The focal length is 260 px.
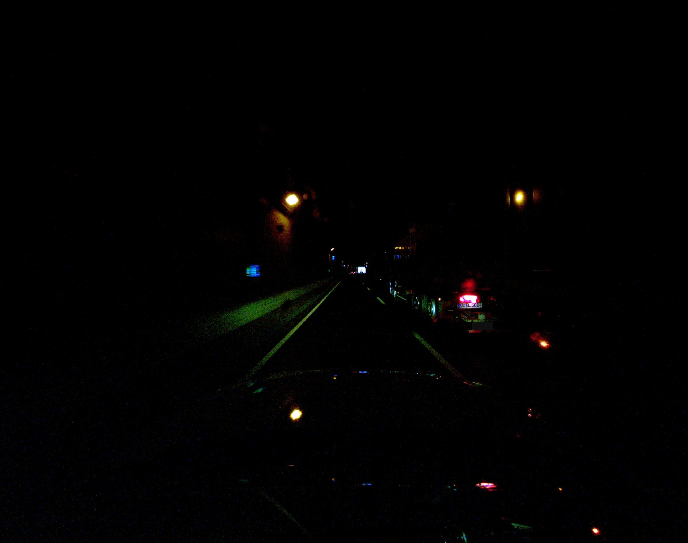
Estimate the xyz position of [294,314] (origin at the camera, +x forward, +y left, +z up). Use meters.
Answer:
(8.80, 1.86, -1.49)

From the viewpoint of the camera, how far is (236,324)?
6069 mm

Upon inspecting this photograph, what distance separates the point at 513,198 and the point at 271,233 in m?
7.13

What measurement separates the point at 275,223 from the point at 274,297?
8.42ft

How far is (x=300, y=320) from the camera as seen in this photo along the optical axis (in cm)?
830

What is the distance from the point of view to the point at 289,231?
444 inches

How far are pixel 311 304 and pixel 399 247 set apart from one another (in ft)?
15.7

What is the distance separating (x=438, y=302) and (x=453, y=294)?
0.92 m

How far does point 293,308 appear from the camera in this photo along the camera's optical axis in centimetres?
963

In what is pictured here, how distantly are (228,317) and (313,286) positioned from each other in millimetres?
13021

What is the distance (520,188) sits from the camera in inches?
127

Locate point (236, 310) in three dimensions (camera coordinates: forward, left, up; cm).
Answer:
(604, 264, -95)

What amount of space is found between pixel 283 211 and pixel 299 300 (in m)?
4.27

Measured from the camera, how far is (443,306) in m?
6.51

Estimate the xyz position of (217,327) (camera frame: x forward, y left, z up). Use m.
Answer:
(5.20, 2.65, -1.14)

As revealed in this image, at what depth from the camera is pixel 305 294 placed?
49.5ft

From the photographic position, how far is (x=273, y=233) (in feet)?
29.4

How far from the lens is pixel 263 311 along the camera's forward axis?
26.2 feet
